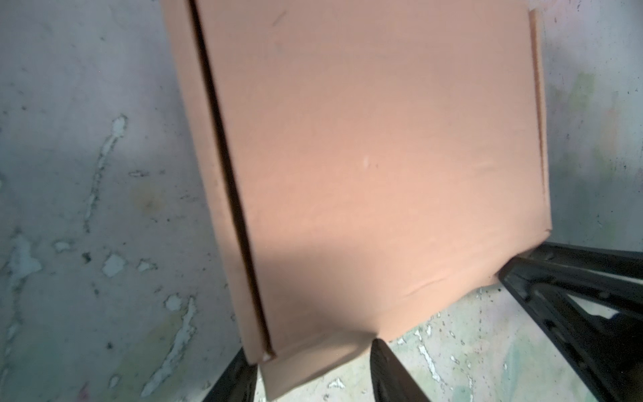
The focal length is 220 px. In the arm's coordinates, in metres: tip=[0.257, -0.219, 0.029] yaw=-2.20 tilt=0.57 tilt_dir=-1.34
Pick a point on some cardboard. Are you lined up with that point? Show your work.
Cardboard: pixel (367, 113)
Going straight down, the gripper lands at: (293, 324)
Offset right in the picture ~ 0.012 m
Offset up in the picture ~ 0.084 m
Picture right, in the arm's axes = (cos(yaw), sin(yaw)) = (cos(-2.20), sin(-2.20)) = (-0.589, -0.808)
Picture up, in the arm's axes = (-sin(yaw), cos(yaw)) = (0.808, -0.589)
Move = offset right * picture right + offset up * picture up = 0.012 * (-0.589, -0.808) + 0.084 * (0.808, -0.589) = (0.061, -0.059) m
Target = tip + move = (0.257, -0.219) + (0.061, -0.059) = (0.318, -0.278) m
Length of the move = sqrt(0.061**2 + (-0.059)**2) = 0.085 m
Lined up (within 0.02 m)? 0.085 >= 0.02, so no
